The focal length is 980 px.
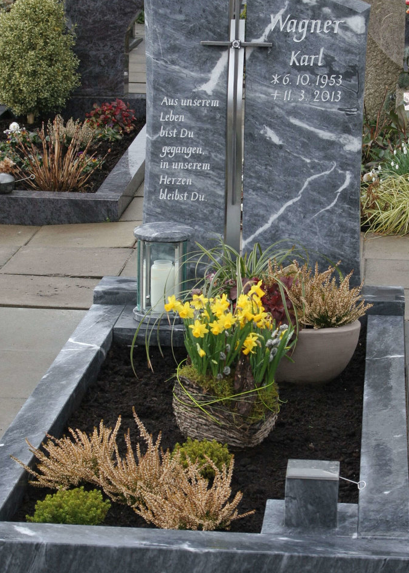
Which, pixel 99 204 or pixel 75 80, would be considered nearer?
pixel 99 204

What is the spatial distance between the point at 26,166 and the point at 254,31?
4.29m

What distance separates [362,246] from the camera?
7.90m

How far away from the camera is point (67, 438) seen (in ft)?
13.9

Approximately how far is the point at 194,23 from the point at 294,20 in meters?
0.58

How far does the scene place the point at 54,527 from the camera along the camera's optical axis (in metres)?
3.64

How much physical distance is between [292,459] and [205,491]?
447 mm

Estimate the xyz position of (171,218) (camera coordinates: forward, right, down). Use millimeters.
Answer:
(5989, -204, -421)

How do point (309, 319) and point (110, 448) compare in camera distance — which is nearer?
point (110, 448)

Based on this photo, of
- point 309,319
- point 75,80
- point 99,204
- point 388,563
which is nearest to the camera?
point 388,563

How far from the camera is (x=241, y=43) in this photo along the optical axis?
5494 mm

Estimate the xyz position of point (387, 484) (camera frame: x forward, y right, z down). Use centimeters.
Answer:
(397, 74, 80)

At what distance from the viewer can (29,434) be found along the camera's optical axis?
14.4 feet

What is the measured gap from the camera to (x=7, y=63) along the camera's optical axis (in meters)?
10.6

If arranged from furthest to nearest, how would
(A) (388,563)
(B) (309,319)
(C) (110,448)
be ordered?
(B) (309,319)
(C) (110,448)
(A) (388,563)

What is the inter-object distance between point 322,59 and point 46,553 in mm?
3191

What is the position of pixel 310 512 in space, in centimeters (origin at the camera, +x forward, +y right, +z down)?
(363, 39, 84)

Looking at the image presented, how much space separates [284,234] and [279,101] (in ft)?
2.58

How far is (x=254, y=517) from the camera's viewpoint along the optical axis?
155 inches

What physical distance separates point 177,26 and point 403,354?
2258 millimetres

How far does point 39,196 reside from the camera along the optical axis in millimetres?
8476

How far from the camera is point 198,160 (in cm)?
585

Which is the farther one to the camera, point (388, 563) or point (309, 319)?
point (309, 319)
